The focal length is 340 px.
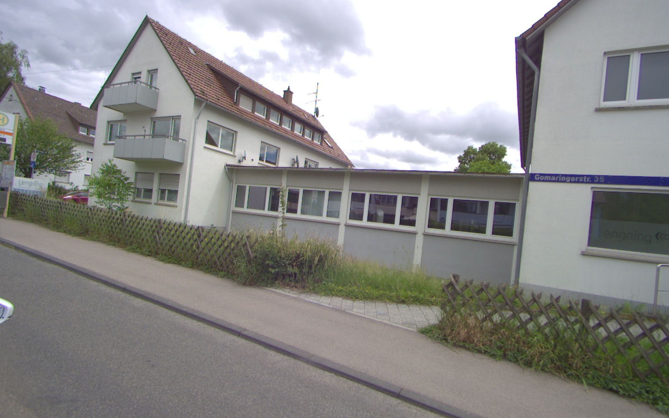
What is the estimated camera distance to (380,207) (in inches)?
1129

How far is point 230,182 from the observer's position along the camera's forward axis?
64.4 ft

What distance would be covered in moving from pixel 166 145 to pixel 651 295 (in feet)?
59.3

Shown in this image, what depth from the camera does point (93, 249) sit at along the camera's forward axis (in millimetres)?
8021

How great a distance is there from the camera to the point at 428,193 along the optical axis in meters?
14.2

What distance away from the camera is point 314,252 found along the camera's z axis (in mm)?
7204

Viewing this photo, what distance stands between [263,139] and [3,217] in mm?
12879

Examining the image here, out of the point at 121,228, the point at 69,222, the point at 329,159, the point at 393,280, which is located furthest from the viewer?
the point at 329,159

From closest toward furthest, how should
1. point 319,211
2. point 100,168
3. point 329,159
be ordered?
point 319,211 < point 100,168 < point 329,159

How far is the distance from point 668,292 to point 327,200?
1216 centimetres

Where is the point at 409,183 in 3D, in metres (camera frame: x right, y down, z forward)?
(3.11, -1.43, 14.60)

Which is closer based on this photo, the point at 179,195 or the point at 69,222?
the point at 69,222

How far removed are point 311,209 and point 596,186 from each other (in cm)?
1182

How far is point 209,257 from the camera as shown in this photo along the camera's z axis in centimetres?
736

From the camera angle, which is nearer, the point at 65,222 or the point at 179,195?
the point at 65,222

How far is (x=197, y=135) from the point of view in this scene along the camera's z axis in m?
17.4

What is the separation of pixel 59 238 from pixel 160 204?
30.5ft

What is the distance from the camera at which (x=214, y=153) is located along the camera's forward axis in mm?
18489

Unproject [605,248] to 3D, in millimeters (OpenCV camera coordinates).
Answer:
(6387, 679, 8150)

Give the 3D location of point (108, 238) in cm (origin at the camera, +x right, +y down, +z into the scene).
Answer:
(-613, 52, 925)

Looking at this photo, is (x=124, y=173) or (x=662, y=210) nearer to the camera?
(x=662, y=210)

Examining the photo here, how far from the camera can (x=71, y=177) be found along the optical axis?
40918mm

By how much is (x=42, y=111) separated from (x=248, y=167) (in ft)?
122
